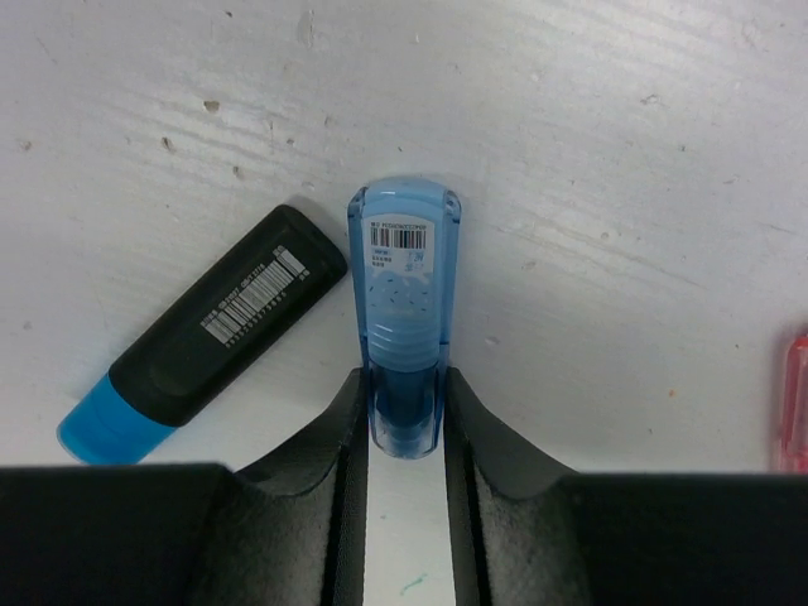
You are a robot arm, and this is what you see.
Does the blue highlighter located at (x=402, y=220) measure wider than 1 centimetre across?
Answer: Yes
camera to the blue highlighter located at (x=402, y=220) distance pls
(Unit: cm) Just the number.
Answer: 11.2
